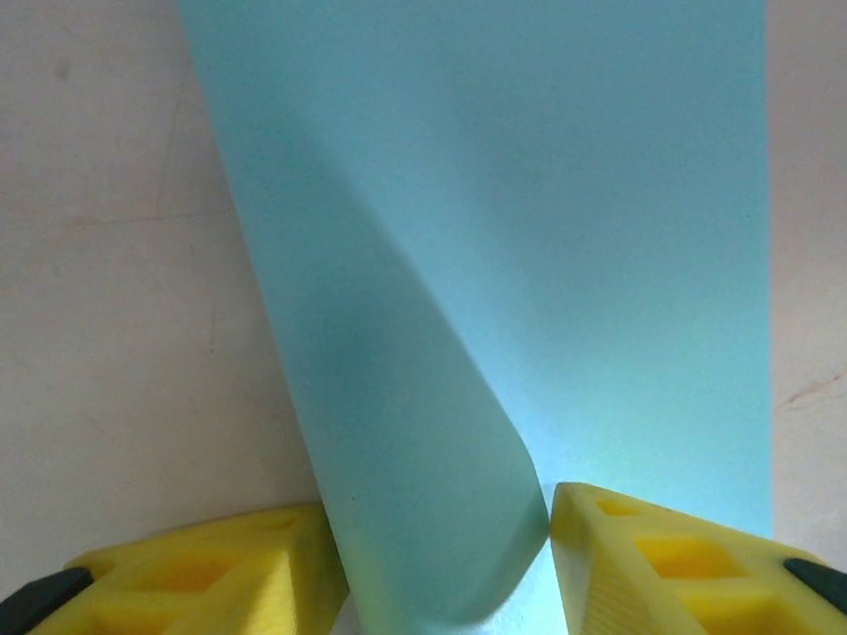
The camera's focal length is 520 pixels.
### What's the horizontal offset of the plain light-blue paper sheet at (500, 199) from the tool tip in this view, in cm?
right 1.0 cm

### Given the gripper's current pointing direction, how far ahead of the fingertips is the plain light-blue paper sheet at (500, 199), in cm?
1.1 cm

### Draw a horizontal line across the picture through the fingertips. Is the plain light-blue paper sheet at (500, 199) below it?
no

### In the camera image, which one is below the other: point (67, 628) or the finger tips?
point (67, 628)

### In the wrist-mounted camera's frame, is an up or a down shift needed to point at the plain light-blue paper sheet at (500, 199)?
up

